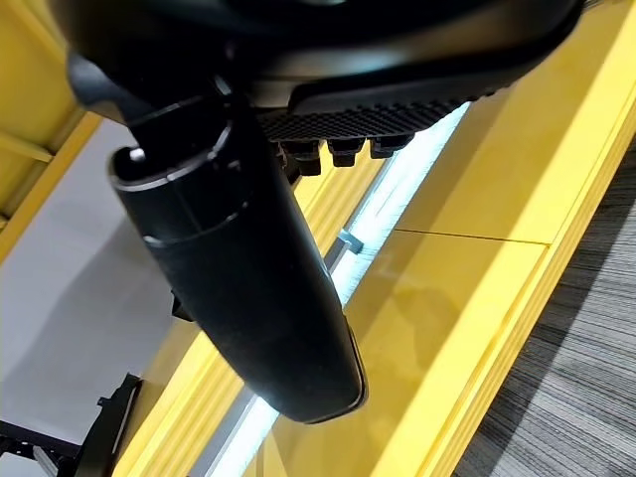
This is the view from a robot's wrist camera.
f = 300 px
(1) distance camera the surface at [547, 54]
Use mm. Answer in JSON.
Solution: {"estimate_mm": 50}
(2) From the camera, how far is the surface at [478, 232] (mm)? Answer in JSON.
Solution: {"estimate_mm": 559}
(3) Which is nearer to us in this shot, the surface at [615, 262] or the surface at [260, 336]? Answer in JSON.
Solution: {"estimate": "surface at [260, 336]"}
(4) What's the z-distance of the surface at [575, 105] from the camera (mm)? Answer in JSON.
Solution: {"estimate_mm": 541}
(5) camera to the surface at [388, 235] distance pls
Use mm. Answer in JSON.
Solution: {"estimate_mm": 836}
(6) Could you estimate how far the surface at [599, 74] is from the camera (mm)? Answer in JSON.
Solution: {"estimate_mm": 538}
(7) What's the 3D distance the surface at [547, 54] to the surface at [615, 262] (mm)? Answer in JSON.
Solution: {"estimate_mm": 773}
